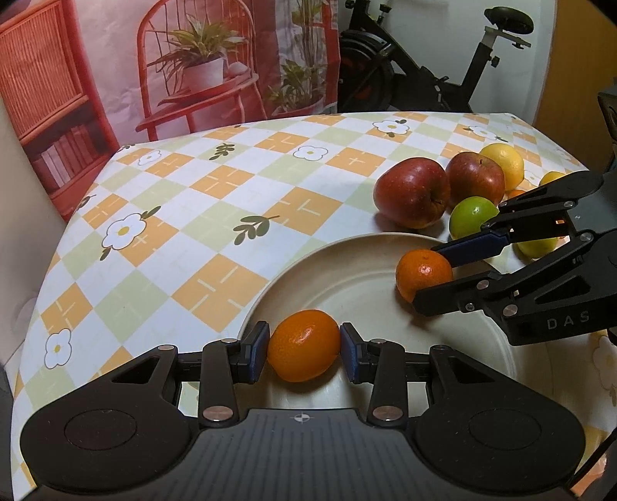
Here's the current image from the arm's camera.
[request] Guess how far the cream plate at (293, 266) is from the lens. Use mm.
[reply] 186 millimeters
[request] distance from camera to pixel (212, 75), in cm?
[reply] 68.8 centimeters
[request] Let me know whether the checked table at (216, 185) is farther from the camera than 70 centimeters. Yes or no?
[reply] no
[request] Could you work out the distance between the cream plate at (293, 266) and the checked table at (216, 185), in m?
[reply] 0.174 meters
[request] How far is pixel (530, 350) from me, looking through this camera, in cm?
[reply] 14.2 centimeters
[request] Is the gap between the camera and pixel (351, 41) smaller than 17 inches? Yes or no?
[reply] no
